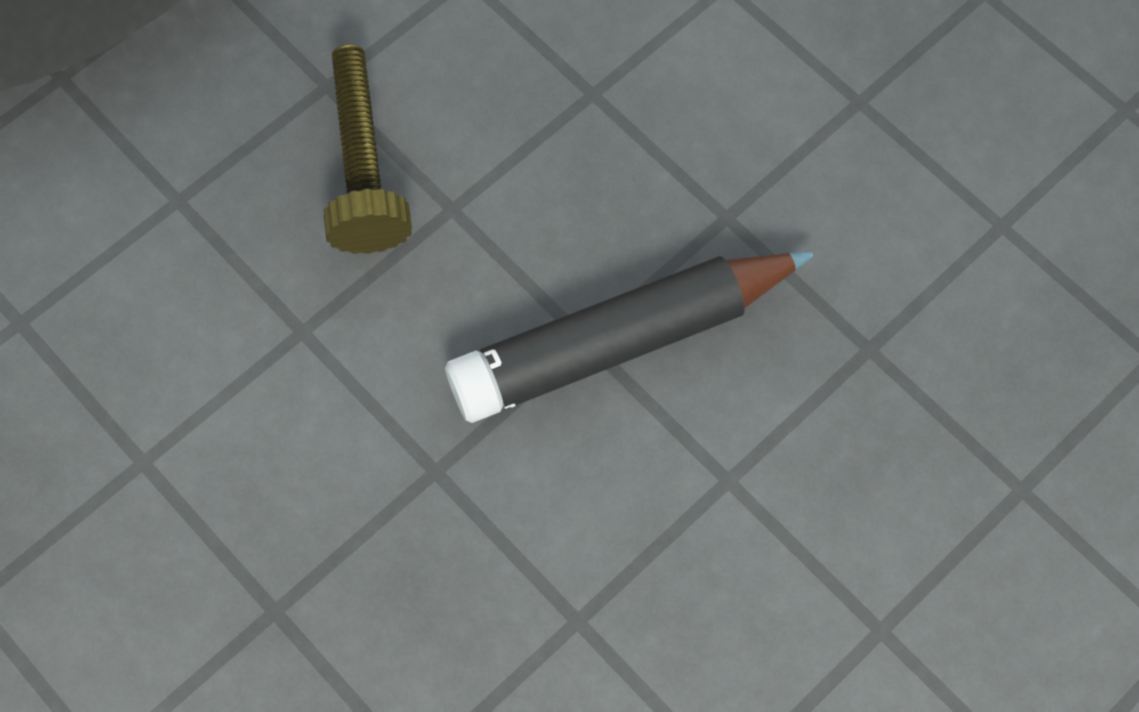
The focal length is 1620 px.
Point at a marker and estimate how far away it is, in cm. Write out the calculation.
Pixel: (612, 332)
Opposite edges: (454, 394), (811, 255)
Apparent span = sqrt((811 - 454)**2 + (394 - 255)**2) = 383 px
Actual span ~ 8.6 cm
Depth = focal length * actual span / apparent span = 1620 * 8.6 / 383 = 36.4 cm
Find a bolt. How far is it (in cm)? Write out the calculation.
Pixel: (365, 202)
Opposite edges: (367, 76), (367, 253)
Apparent span = 253 - 76 = 177 px
Actual span ~ 4.2 cm
Depth = focal length * actual span / apparent span = 1620 * 4.2 / 177 = 38.4 cm
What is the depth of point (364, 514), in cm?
34.6
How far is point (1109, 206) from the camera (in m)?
0.374
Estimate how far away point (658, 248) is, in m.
0.370
